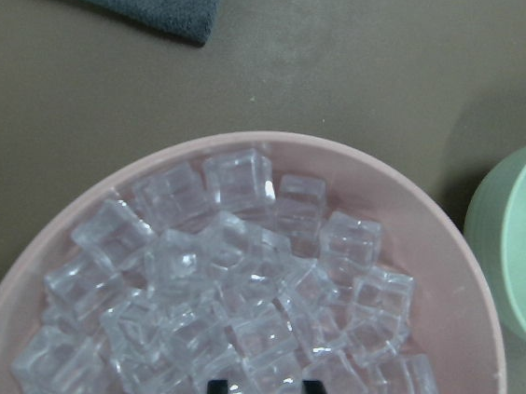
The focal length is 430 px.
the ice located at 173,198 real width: 26 mm
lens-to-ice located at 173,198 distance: 171 mm
